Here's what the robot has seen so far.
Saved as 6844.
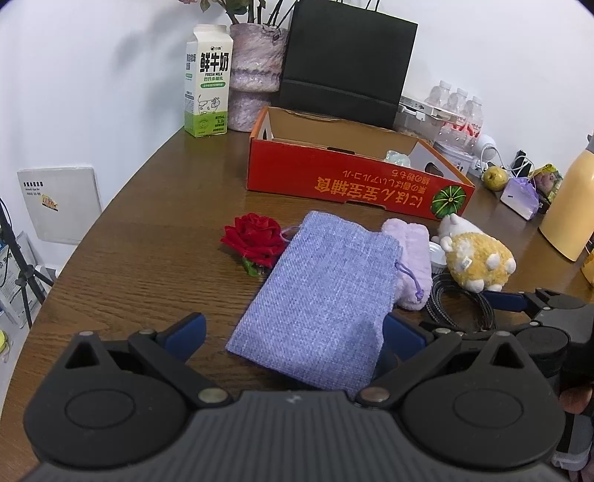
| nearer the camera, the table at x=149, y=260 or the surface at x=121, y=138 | the table at x=149, y=260 |
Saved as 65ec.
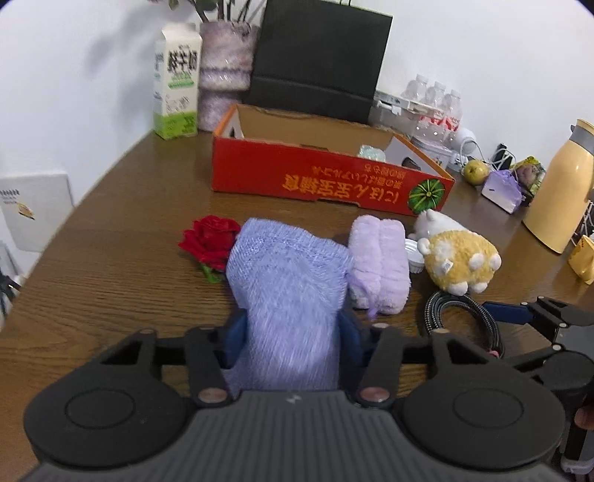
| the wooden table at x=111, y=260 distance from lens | 210 millimetres |
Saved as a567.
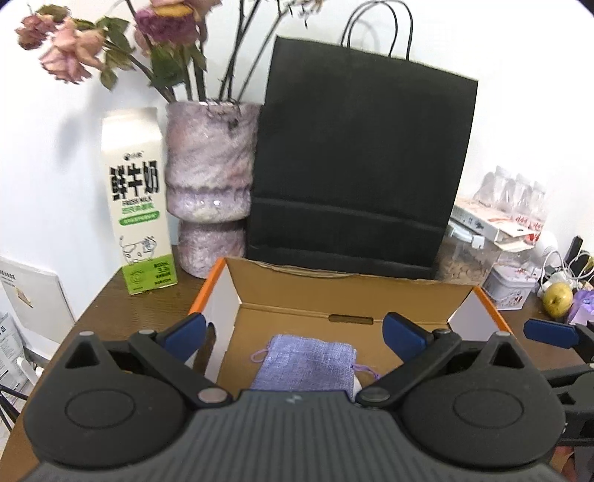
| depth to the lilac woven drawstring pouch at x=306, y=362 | 252 millimetres |
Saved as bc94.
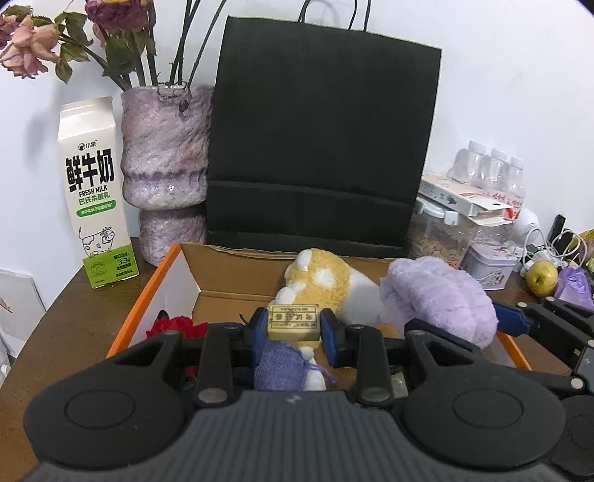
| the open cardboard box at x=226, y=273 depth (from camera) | 304 millimetres |
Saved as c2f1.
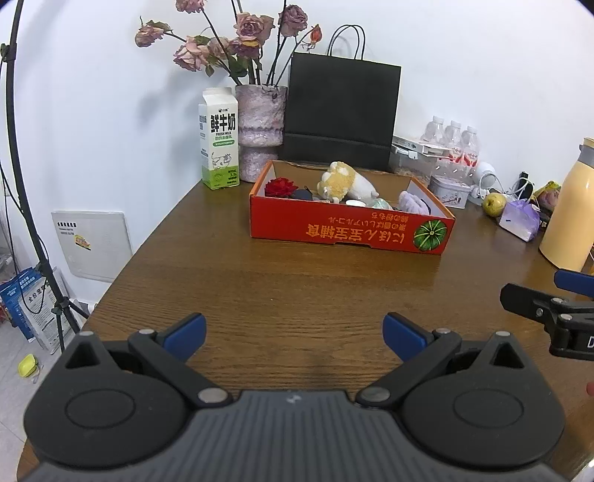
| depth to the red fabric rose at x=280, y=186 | 479 millimetres |
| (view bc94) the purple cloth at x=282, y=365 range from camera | 221 millimetres |
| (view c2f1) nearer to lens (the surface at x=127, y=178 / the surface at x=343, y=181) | the surface at x=343, y=181 |
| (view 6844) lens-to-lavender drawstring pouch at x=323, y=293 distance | 186 millimetres |
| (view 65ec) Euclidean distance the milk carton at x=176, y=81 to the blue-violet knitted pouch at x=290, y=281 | 457 millimetres |
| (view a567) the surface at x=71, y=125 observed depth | 367 millimetres |
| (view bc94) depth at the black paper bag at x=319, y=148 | 297 millimetres |
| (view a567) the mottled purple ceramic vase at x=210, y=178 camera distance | 299 millimetres |
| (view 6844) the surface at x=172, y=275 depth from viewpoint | 223 millimetres |
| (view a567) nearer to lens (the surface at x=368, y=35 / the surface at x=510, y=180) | the surface at x=368, y=35 |
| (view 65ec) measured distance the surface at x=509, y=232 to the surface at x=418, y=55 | 496 millimetres |
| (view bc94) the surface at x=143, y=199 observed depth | 287 millimetres |
